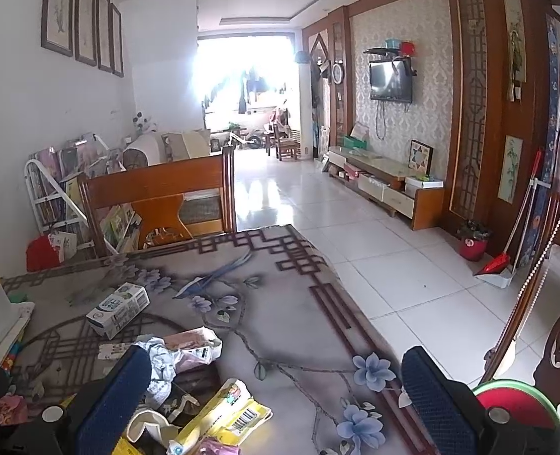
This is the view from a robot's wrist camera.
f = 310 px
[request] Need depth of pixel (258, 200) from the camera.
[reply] 333 cm
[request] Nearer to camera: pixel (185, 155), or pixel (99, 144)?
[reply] Pixel (99, 144)
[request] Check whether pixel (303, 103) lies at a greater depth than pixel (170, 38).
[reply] Yes
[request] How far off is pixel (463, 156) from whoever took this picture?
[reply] 217 cm
